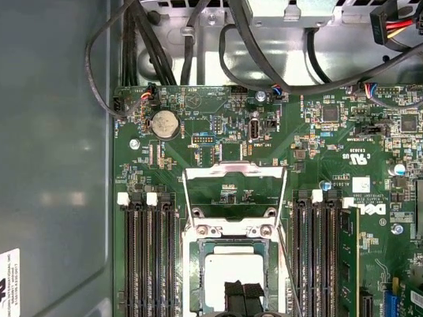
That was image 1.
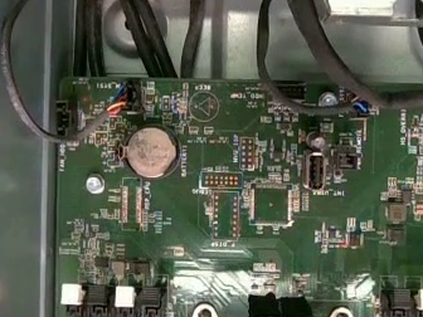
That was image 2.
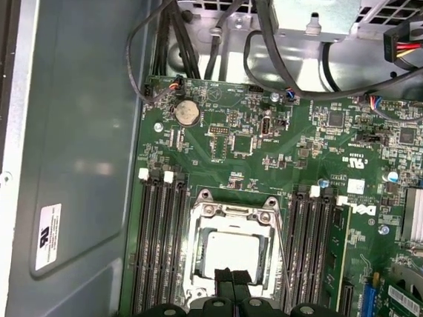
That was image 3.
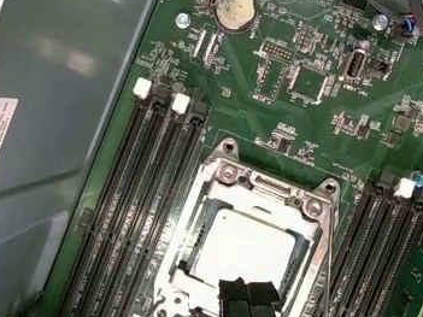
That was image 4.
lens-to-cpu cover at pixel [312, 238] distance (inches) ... 9.5
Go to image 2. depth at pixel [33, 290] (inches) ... 8.0
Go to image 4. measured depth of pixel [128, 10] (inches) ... 8.5
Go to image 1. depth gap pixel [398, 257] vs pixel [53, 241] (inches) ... 2.3
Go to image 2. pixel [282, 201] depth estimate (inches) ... 8.0
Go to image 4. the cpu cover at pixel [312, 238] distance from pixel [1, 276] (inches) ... 5.7
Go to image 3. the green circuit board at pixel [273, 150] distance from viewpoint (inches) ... 9.6
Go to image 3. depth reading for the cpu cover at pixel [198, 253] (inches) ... 9.6
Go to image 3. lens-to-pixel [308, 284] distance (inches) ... 9.2
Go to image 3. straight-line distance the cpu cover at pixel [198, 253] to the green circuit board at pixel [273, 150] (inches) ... 4.2
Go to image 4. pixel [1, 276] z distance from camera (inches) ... 8.2
